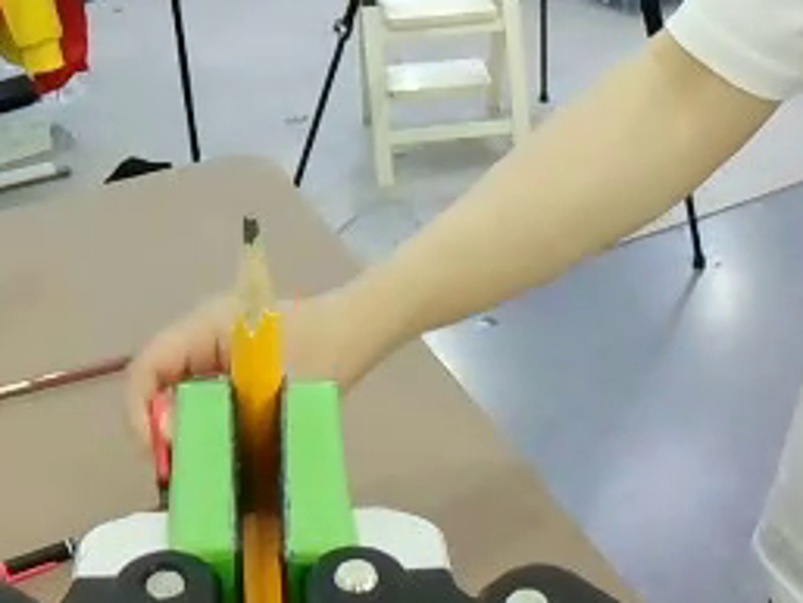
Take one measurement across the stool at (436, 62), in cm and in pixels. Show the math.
Real size ≈ 44.7 cm
Edges: (362, 69), (524, 55)
Apparent size = √((524 - 362)² + (69 - 55)²) = 163 px
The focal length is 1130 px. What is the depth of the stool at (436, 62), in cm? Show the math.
Depth = focal length · real size / apparent size = 1130 · 44.7 / 163 = 309.9 cm
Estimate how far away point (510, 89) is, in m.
3.019
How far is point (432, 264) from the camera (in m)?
0.589
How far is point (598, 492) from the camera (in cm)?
189.4
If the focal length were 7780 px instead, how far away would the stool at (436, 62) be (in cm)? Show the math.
Depth = focal length · real size / apparent size = 7780 · 44.7 / 163 = 2133.5 cm
